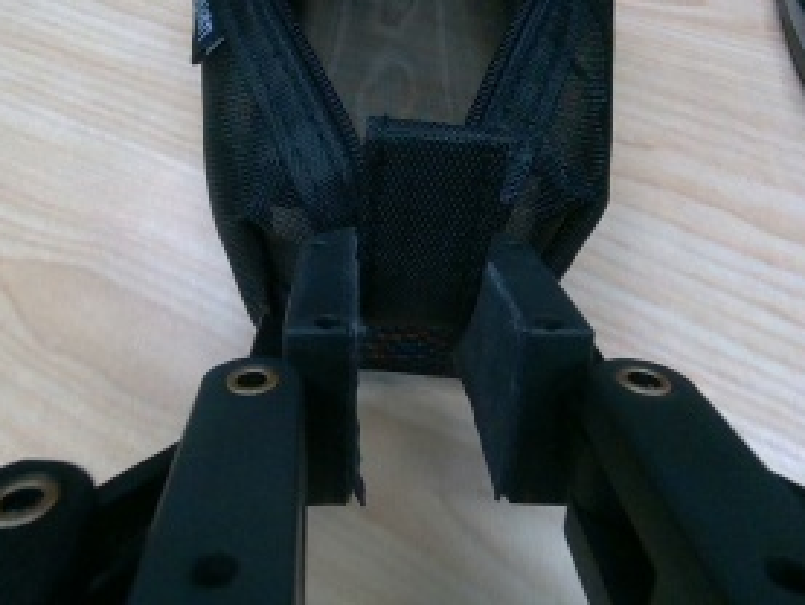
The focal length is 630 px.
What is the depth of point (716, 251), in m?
0.174
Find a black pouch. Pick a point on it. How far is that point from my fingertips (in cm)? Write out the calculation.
Where the fingertips would meet: pixel (397, 292), depth ≈ 11.2 cm
Black pouch: pixel (402, 56), depth ≈ 22.1 cm
Ahead = object depth − fingertip depth = 22.1 − 11.2 = 10.9 cm
Right of the fingertips ≈ 1.0 cm
Down from the fingertips ≈ -7.6 cm
Distance = √(ahead² + right² + down²) = √(10.9² + 1.0² + (-7.6)²) = 13.3 cm
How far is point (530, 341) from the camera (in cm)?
7.4
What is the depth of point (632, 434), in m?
0.063
